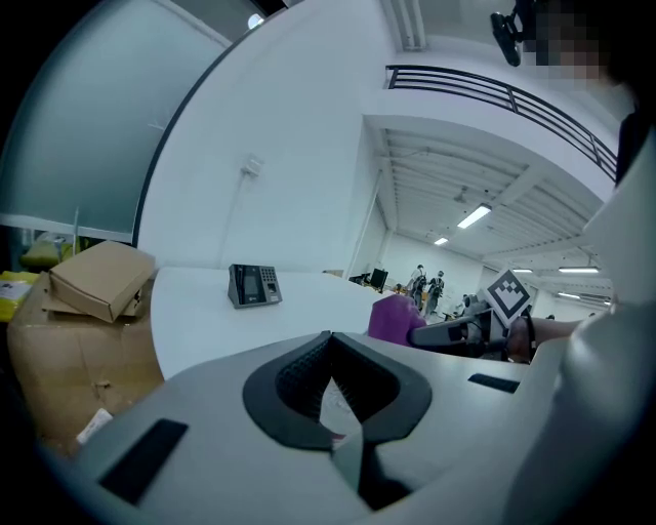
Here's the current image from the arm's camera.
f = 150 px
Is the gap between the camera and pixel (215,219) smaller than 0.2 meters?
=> No
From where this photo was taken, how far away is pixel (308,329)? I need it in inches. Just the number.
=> 16.2
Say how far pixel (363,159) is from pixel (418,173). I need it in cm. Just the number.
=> 141.2
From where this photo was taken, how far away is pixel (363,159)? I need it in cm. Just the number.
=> 165.4
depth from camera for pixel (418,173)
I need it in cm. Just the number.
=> 233.1
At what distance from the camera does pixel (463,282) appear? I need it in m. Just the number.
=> 4.085
